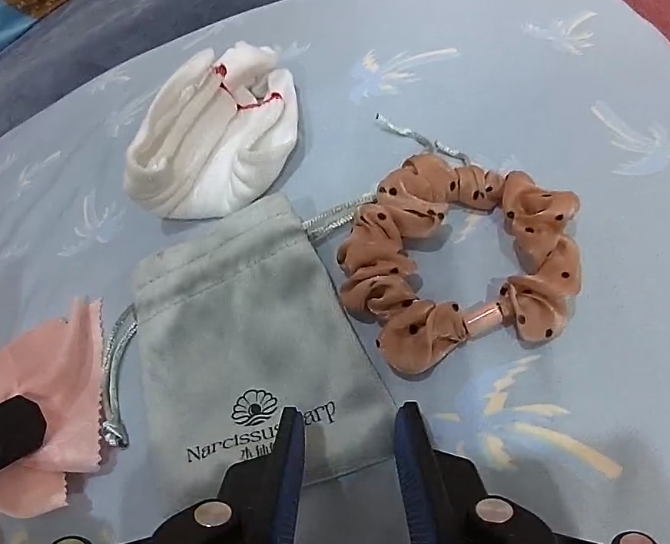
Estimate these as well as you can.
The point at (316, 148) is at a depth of 0.195 metres.
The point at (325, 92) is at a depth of 0.217 metres.
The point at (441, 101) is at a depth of 0.192 metres.
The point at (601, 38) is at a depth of 0.195 metres.
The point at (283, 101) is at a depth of 0.205 metres.
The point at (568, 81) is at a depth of 0.181 metres.
